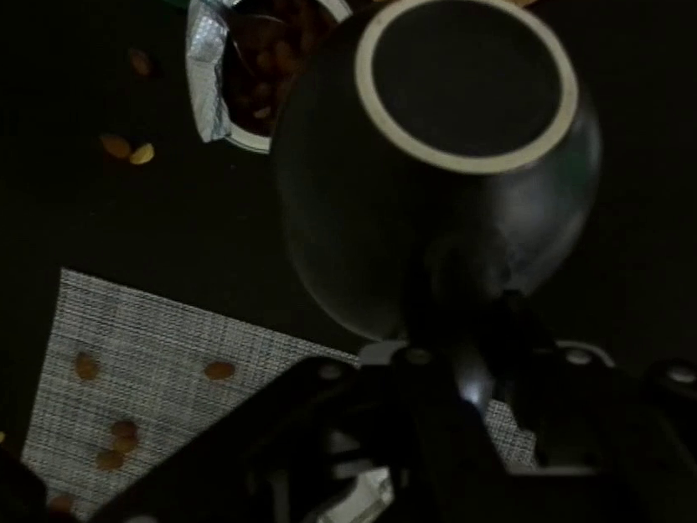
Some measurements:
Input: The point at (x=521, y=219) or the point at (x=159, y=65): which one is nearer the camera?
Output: the point at (x=521, y=219)
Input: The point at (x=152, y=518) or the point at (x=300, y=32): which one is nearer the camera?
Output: the point at (x=152, y=518)
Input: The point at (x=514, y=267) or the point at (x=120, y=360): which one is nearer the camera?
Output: the point at (x=514, y=267)
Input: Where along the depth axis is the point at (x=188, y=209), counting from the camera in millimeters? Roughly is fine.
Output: around 372 millimetres
